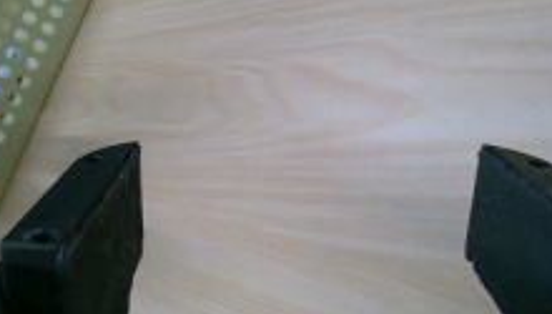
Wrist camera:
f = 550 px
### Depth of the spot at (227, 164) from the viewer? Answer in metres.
Approx. 0.240 m.

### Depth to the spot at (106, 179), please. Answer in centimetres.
Approx. 7.5 cm.

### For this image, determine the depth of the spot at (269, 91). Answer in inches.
Approx. 9.4 in.

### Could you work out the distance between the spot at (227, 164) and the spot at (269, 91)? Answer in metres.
Approx. 0.037 m.

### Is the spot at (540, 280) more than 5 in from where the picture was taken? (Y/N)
N.

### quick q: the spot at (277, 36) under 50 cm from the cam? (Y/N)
Y.

